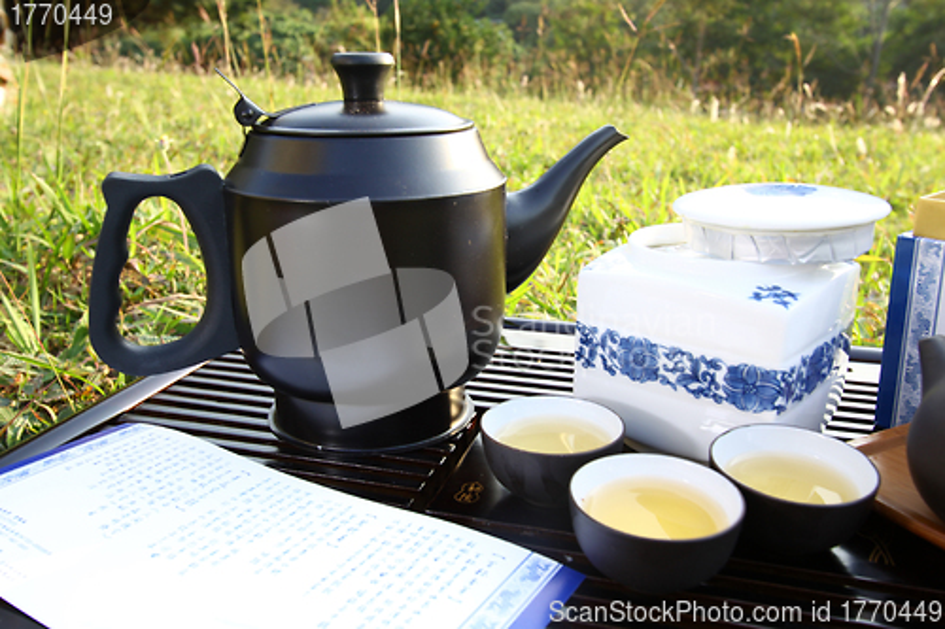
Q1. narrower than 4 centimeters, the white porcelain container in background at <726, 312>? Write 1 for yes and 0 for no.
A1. 0

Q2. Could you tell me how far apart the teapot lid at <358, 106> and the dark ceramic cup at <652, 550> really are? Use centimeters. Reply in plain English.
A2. It's about 21.6 centimeters.

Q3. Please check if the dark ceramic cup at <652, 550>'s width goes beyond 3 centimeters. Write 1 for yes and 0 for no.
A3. 1

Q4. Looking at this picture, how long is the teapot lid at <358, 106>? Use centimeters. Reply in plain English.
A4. I make the teapot lid at <358, 106> about 9.5 centimeters.

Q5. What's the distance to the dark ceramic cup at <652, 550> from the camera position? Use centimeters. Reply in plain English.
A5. Around 33.9 centimeters.

